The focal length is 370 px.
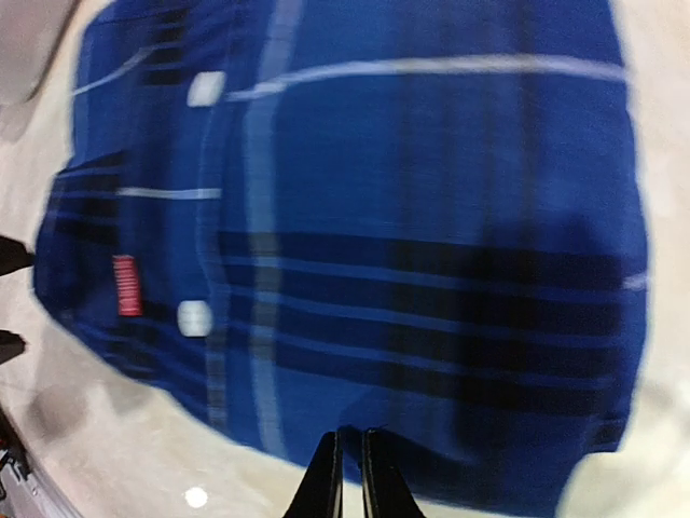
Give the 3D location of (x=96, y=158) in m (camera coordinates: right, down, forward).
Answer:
(-0.114, -0.045, 0.136)

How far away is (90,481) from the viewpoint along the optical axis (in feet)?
0.79

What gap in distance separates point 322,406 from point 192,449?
0.14 m

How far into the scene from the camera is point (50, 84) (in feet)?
0.93

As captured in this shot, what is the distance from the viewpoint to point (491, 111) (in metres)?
0.07

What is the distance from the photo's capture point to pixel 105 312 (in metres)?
0.13

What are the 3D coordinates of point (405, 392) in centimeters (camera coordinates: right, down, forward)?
(1.5, 3.4, 8.7)

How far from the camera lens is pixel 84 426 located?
0.24m

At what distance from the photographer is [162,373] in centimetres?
12.7

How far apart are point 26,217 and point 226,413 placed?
361mm

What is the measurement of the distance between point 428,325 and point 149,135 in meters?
0.12

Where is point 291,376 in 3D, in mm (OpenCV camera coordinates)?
(-15, 33, 99)

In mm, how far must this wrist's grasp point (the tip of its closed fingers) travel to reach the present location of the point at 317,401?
16

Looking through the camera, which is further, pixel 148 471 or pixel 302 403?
pixel 148 471

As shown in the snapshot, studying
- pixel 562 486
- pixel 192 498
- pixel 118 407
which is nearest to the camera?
pixel 562 486

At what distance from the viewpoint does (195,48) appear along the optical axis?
0.360ft

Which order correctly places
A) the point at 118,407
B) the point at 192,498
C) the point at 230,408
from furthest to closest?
the point at 118,407 → the point at 192,498 → the point at 230,408

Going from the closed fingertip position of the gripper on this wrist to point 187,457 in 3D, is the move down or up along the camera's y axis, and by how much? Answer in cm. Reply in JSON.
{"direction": "down", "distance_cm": 6.6}

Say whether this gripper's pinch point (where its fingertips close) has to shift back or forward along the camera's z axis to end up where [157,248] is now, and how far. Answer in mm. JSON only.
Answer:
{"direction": "forward", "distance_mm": 27}

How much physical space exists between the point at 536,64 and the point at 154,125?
12.6 cm

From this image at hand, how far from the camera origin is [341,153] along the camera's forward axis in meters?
0.09

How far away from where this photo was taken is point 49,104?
0.911 ft

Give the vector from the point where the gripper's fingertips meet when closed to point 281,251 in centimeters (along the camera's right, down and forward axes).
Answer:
(-1.9, -5.4, 0.4)

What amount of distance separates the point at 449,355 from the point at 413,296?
1.7 cm

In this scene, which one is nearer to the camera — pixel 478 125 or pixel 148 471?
pixel 478 125

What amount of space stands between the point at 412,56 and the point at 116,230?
0.12 m
